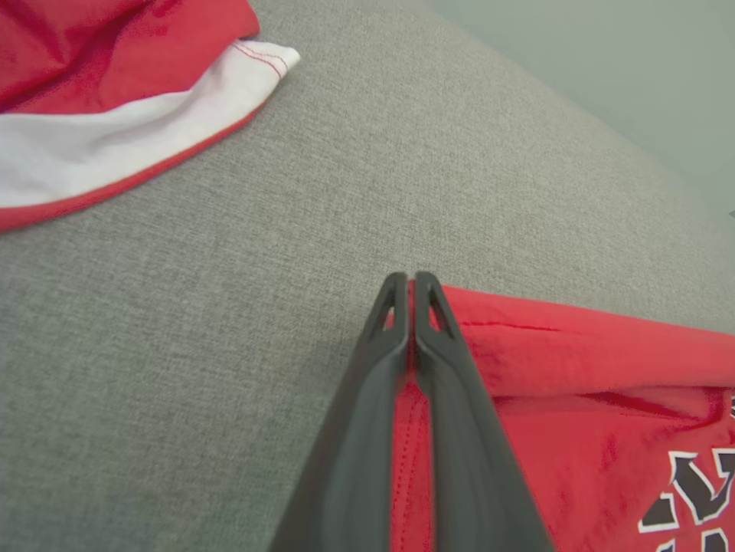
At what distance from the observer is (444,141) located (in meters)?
0.202

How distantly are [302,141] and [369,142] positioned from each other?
3.3 centimetres

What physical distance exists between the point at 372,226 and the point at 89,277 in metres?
0.098

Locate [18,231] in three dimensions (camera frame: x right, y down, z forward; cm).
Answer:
(-10.3, -1.3, 11.4)

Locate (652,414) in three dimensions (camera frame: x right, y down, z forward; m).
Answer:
(0.147, 0.072, 0.182)

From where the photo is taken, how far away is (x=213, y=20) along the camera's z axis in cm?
15.3

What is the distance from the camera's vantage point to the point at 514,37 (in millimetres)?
572

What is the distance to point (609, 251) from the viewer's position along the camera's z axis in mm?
225

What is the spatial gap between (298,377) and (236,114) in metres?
0.103

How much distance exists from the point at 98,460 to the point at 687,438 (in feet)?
0.839

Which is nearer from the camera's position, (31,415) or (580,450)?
(31,415)

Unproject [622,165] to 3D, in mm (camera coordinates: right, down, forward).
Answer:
(226, -98, 309)

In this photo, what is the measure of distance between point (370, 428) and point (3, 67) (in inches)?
6.08

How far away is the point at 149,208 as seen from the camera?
0.425 feet

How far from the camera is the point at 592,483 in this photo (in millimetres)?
156

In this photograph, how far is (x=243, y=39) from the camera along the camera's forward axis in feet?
0.547

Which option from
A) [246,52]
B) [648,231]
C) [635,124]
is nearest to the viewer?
[246,52]

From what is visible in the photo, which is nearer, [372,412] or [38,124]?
[372,412]

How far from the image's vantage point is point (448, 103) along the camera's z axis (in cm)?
22.0

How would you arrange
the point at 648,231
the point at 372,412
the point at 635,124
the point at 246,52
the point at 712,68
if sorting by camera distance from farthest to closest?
the point at 635,124 > the point at 712,68 > the point at 648,231 > the point at 246,52 > the point at 372,412

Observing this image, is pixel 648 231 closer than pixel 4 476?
No

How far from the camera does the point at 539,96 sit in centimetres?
29.8

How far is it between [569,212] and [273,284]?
0.186m
